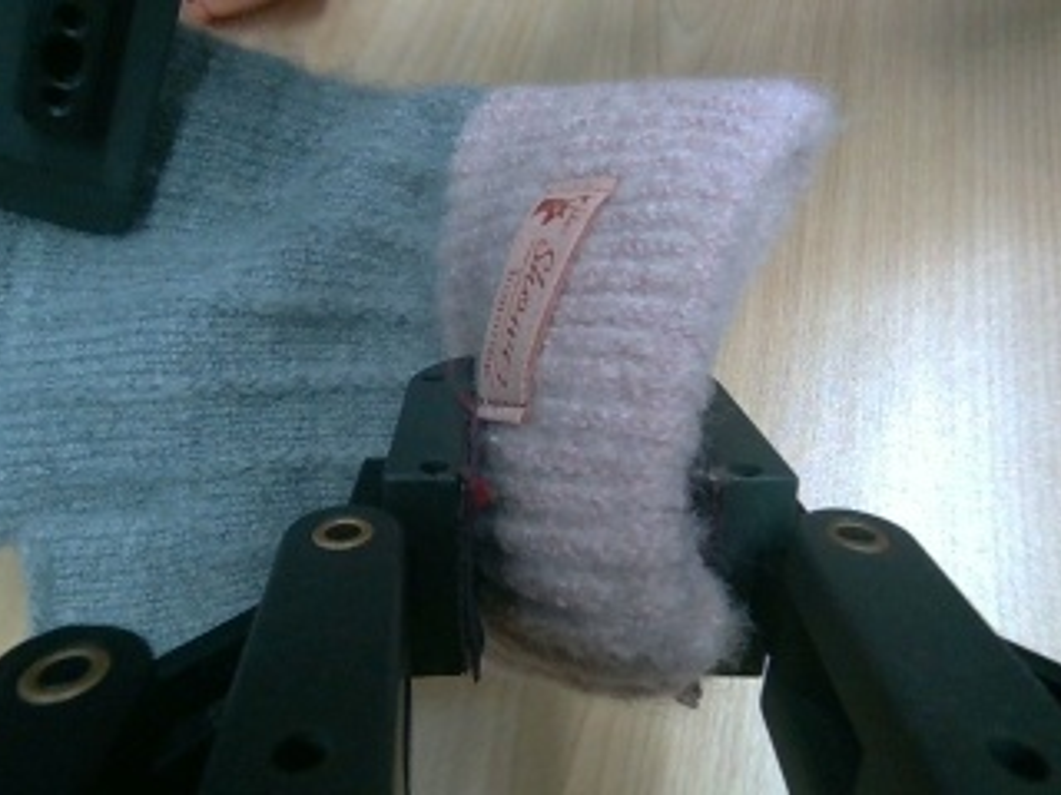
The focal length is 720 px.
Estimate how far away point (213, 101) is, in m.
0.148
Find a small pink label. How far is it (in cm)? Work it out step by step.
Position in the image: (542, 289)
Edges: (485, 420), (578, 179)
Apparent span = √((578 - 485)² + (420 - 179)²) = 258 px
Physical span ≈ 3.5 cm
Distance from the camera = focal length × physical span / apparent span = 720 × 3.5 / 258 = 9.8 cm
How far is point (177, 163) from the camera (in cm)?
14.6
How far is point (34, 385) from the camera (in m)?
0.124
